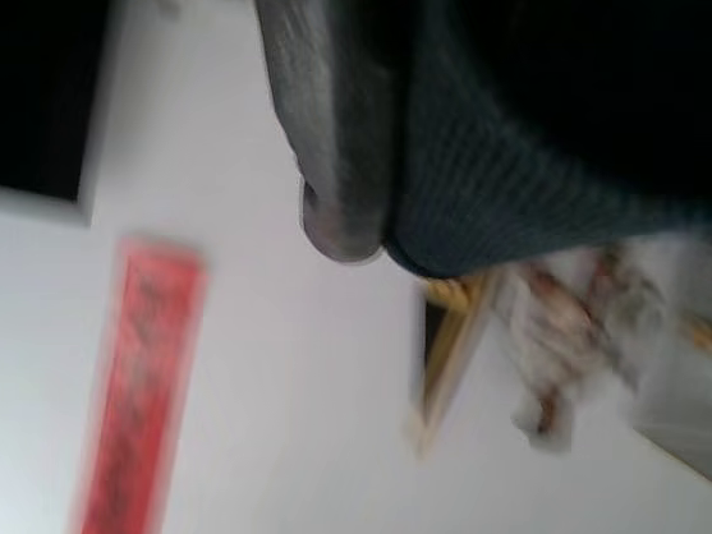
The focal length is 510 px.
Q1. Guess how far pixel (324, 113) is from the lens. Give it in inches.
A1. 3.3 in

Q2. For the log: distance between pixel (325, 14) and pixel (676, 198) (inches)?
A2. 1.9 in

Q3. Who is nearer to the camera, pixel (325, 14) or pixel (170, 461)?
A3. Pixel (325, 14)

